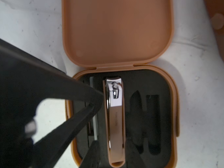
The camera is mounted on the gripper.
Prompt: Determine if the thin silver file at (95, 123) is positioned left of the end effector. Write 1 for yes and 0 for no.
Response: 1

Prompt: you're the gripper. is the slim nail clipper at (115, 116) less than 6 centimetres from your fingertips? Write 1 for yes and 0 for no.
Response: 1

Prompt: Work out how much the end effector should move sideways and vertically to point at the orange-brown rounded-square hinged case at (174, 116).
Response: right: 6 centimetres; up: 2 centimetres

Prompt: Robot, how far forward along the tool axis is the thin silver file at (95, 123) from your fingertips?
Response: 2 centimetres

